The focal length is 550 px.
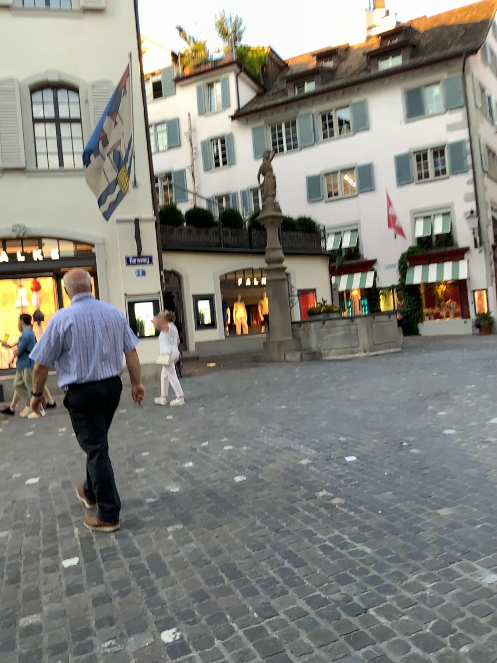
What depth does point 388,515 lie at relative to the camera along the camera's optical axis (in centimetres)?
335

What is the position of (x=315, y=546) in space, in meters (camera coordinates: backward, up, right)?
(-3.03, -1.22, 0.38)

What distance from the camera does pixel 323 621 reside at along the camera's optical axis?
2.36 meters

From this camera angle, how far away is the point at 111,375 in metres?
3.58

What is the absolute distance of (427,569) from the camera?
8.78ft

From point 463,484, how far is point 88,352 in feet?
8.78

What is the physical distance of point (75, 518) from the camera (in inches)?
151

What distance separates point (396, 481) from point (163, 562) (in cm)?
179

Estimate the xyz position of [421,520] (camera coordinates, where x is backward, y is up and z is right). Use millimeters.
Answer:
(-3236, -1151, 1024)

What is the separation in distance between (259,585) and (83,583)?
0.93m

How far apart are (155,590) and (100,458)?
106 centimetres

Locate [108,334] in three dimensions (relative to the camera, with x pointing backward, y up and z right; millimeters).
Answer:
(-3582, -64, -900)

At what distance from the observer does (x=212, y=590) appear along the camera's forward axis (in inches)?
105

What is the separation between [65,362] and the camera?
11.6 feet

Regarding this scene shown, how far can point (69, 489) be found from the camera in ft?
14.7

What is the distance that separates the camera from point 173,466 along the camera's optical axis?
4805mm
